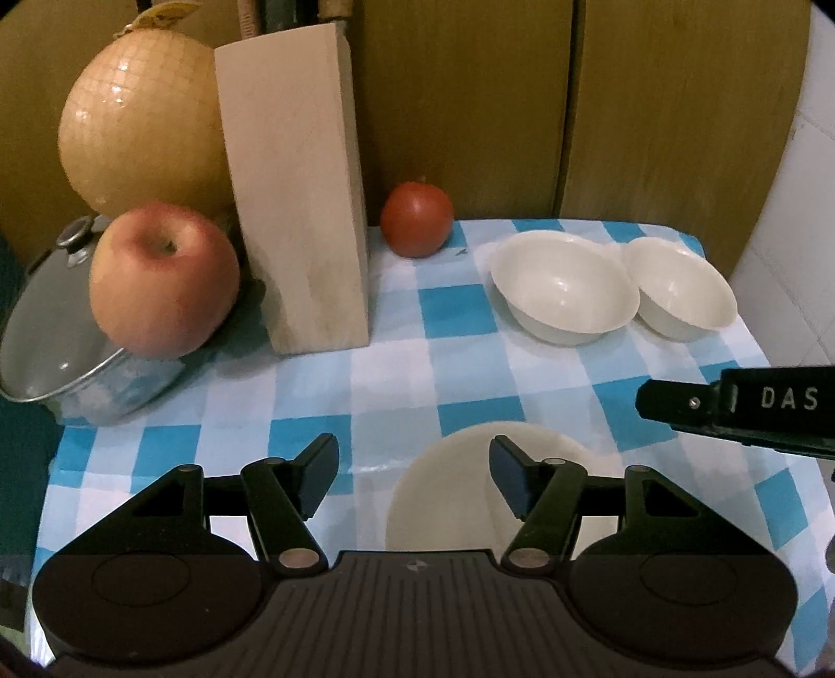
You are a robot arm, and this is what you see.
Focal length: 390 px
Operator: Edge to edge, how wide is the tomato in centimetres? Tell me briefly.
Robot: Somewhere near 6.3 cm.
Operator: Depth estimate for the pot, please. Use centimetres. Answer in a sentence.
Robot: That's 19.2 cm.
Operator: please estimate depth for the wooden knife block
Use centimetres. Tell me briefly.
Robot: Approximately 16.6 cm.
